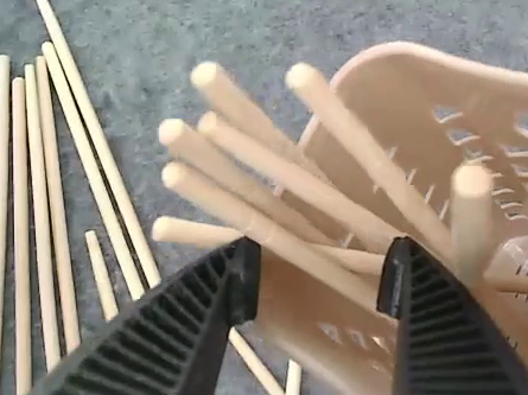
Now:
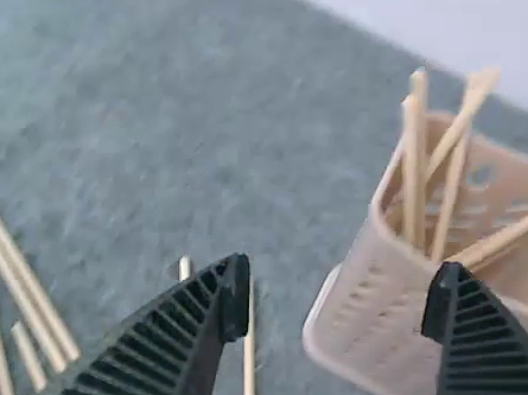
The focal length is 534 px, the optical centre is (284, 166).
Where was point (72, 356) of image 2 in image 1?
[156, 288]
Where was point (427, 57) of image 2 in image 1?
out of view
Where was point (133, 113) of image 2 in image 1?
out of view
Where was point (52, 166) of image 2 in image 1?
[158, 12]
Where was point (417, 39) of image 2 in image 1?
out of view
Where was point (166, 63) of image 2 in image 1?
out of view
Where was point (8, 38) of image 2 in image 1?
out of view
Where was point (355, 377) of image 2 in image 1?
out of view
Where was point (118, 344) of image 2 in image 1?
on the gripper
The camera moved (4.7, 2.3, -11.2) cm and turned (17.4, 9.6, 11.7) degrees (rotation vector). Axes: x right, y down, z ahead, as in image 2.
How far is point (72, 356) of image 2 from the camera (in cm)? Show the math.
Same point in image 1: (156, 288)
Lens distortion: small
With the camera's turn undone = (156, 288) rotated by (-17.4, -9.6, -11.7) degrees = (83, 531)
Parallax in y = 531 - 356 = 175 px
Pixels from centre = 531 - 166 = 365 px
Depth = (focal length * move down - pixels from centre * move ahead) / parallax = (534 * 2.3 - 365 * (-11.2)) / 175 = (1228.2 - (-4088)) / 175 = 5316.2 / 175 = 30.4 cm
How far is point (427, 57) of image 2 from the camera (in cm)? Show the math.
Same point in image 1: out of view, so can't triangulate
Depth: about 49.7 cm
